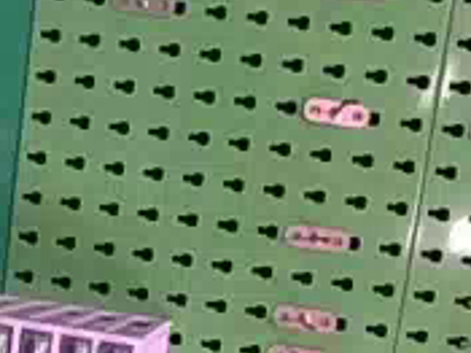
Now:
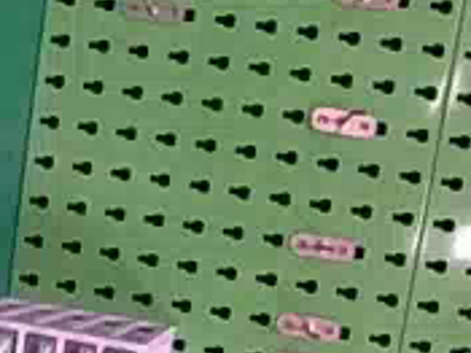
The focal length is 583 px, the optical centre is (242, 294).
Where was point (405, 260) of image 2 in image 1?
[399, 249]
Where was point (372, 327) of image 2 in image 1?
[369, 317]
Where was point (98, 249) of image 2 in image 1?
[92, 244]
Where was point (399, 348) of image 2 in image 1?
[396, 338]
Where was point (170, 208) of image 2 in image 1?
[164, 202]
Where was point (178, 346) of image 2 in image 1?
[175, 340]
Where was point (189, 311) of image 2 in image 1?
[185, 305]
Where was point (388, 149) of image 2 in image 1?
[382, 139]
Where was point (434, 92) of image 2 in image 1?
[427, 82]
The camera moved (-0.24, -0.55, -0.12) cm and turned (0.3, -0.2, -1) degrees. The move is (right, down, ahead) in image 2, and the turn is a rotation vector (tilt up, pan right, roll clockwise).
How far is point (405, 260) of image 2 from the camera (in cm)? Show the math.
Match in image 1: (399, 249)
Lens distortion: small
With the camera's turn undone = (399, 249) rotated by (-0.3, 0.2, 1) degrees = (402, 255)
Disparity in y = 255 - 260 = -5 px, too small to triangulate
Estimated depth ~ 71.9 cm
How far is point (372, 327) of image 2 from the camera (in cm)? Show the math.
Match in image 1: (369, 317)
Lens distortion: small
With the camera's turn undone = (369, 317) rotated by (-0.3, 0.2, 1) degrees = (371, 322)
Disparity in y = 322 - 327 = -5 px, too small to triangulate
Estimated depth ~ 71.4 cm
